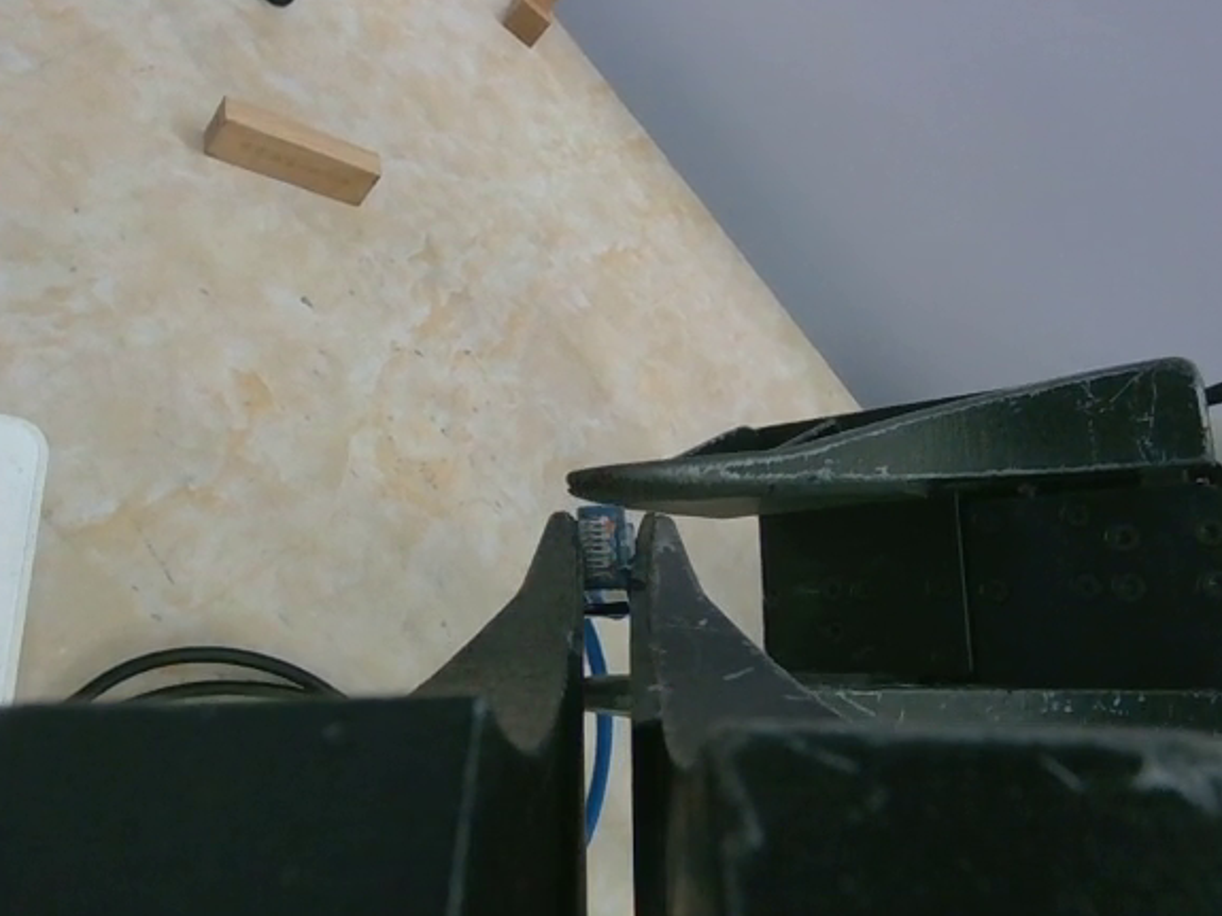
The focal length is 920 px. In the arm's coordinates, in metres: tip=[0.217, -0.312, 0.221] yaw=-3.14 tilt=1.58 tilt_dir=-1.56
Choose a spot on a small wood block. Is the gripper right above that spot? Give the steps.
Small wood block: pixel (253, 141)
Where the gripper would land: (185, 841)
Offset right in the image ≈ -0.066 m (measured parallel to the ground, though from here the point appears right of the landing spot)
Offset up in the image ≈ 0.276 m
Image right, in the arm's axes = (cos(yaw), sin(yaw)) = (cos(-3.14), sin(-3.14)) = (-1.000, -0.002)
Image up, in the arm's axes = (-sin(yaw), cos(yaw)) = (0.002, -1.000)
Move = offset right * image right + offset up * image up = -0.066 * (-1.000, -0.002) + 0.276 * (0.002, -1.000) = (0.067, -0.276) m
New position = tip + move = (0.217, -0.312) + (0.067, -0.276) = (0.284, -0.588) m
Distance to move = sqrt(0.067^2 + (-0.276)^2) = 0.284 m
Lined up (within 0.02 m)? 0.284 >= 0.02, so no
